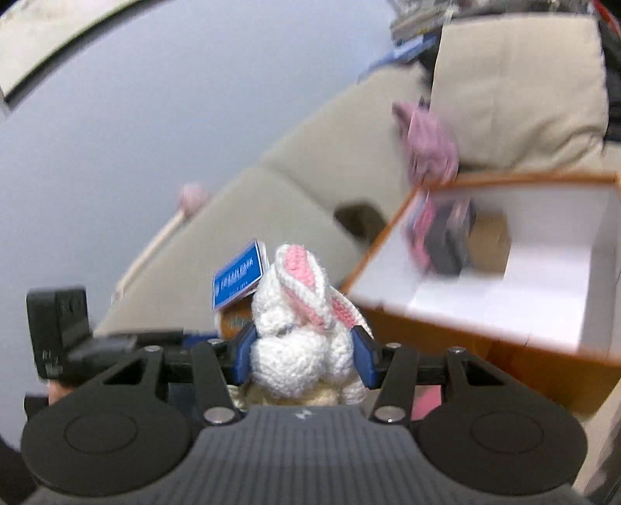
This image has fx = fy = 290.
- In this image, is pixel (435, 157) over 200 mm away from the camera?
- yes
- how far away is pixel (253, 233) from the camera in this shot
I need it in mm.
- The depth is 516 mm.
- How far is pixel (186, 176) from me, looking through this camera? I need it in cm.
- That's 64.6 cm.
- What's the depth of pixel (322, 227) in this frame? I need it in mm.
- The camera is 539 mm from pixel (322, 227).
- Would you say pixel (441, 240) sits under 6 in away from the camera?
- no
